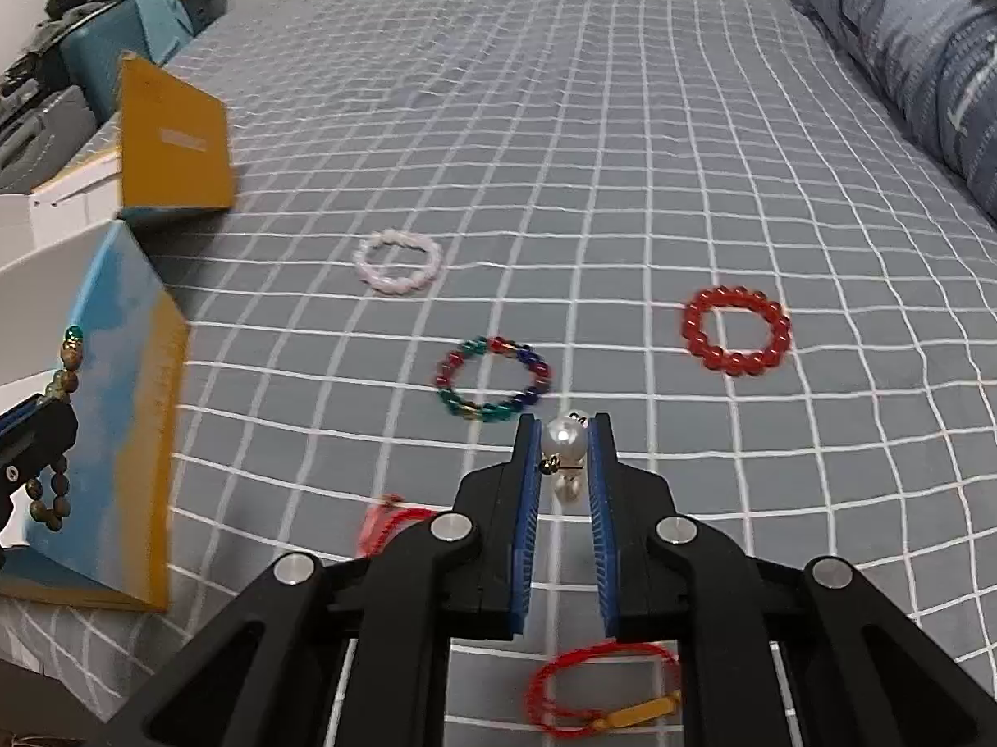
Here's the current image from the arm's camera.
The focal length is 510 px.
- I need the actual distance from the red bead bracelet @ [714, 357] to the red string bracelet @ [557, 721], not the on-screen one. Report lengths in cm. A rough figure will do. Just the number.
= 22
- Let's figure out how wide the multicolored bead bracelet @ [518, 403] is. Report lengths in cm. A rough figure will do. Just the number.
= 7
